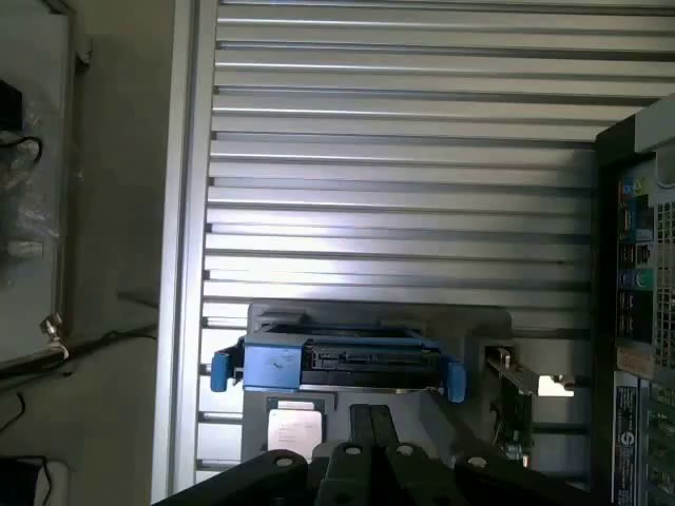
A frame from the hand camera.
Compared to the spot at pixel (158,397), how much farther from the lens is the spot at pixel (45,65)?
773 mm
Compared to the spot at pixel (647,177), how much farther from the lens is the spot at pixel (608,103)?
54 mm
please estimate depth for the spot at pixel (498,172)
351 mm
